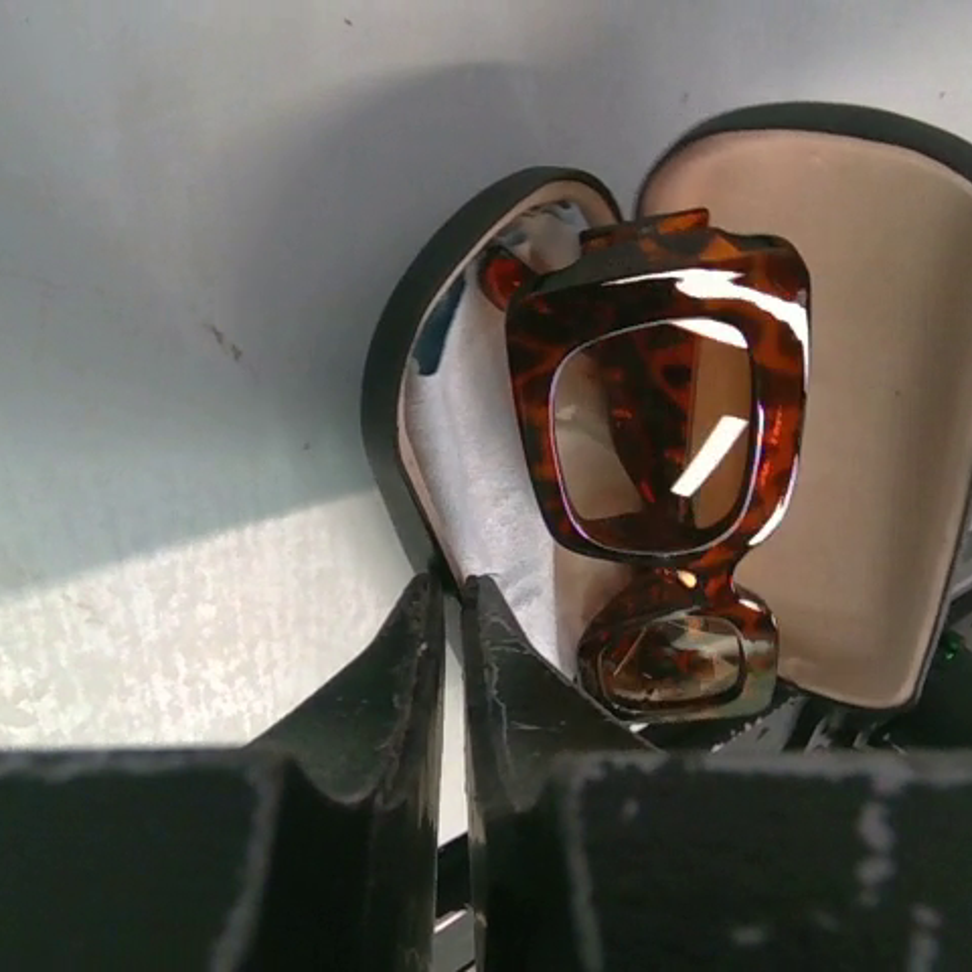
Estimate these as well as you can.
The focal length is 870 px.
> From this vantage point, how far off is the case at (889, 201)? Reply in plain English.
It's 128 millimetres away.
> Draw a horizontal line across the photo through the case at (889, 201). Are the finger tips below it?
Yes.
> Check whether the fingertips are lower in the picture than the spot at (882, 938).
No.
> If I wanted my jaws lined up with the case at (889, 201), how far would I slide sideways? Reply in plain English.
Roughly 65 millimetres right for the case at (889, 201).
